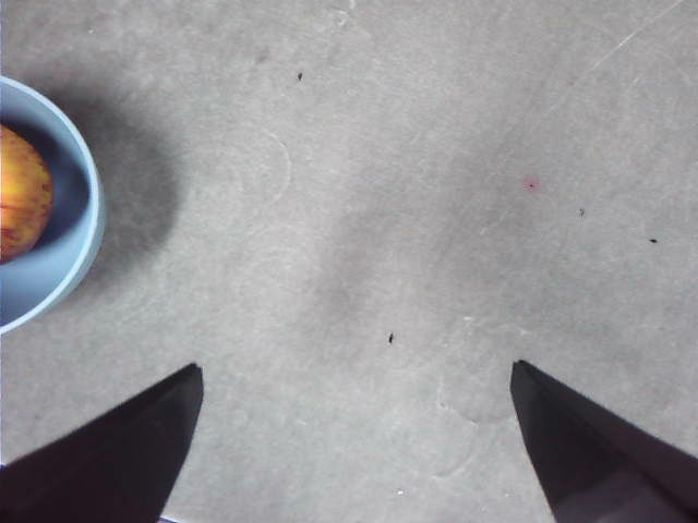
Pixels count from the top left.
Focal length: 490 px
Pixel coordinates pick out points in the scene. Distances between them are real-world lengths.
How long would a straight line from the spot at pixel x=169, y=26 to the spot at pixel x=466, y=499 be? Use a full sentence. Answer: From the spot at pixel x=169, y=26 to the spot at pixel x=466, y=499 it is 12.7 inches.
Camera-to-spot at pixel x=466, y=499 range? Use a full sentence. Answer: The z-distance from the camera to the spot at pixel x=466, y=499 is 11.1 inches.
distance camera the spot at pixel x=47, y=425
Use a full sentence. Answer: The z-distance from the camera to the spot at pixel x=47, y=425 is 9.9 inches.
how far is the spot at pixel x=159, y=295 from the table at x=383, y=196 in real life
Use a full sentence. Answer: A string stretched from the table at x=383, y=196 to the spot at pixel x=159, y=295 would measure 5.4 inches.
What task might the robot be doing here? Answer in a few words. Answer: Possibly moving an item into or out of a container
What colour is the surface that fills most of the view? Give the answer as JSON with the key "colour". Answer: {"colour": "grey"}
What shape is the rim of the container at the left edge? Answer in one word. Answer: Round
